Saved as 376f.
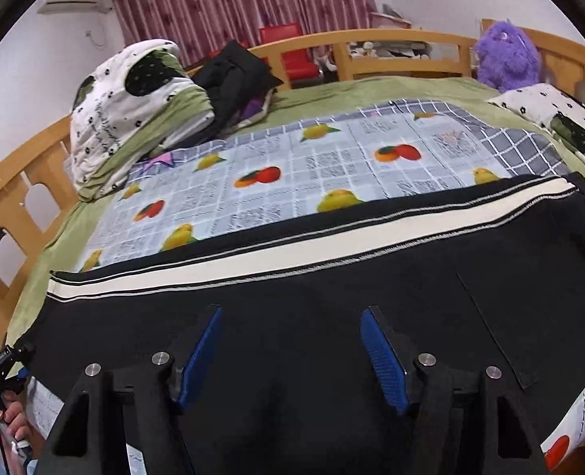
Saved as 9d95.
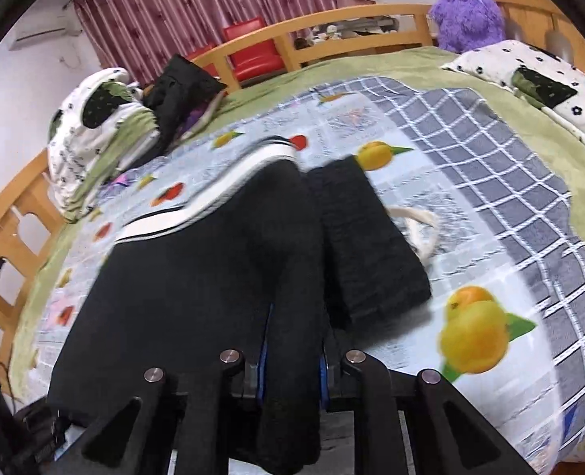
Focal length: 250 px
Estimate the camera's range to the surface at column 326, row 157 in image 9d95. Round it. The camera is 33 cm from the surface at column 326, row 157 in image 9d95.
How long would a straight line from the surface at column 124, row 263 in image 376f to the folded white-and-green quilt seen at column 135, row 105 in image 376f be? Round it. About 53 cm apart.
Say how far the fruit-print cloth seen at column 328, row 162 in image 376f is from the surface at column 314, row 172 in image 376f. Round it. 3 cm or so.
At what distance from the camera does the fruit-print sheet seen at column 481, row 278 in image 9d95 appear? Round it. Roughly 14 cm.
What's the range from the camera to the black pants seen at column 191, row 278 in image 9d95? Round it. The black pants seen at column 191, row 278 in image 9d95 sits about 18 cm away.
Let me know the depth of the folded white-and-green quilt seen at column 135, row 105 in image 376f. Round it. About 55 cm.
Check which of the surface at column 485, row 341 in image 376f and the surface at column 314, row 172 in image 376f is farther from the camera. Probably the surface at column 314, row 172 in image 376f.
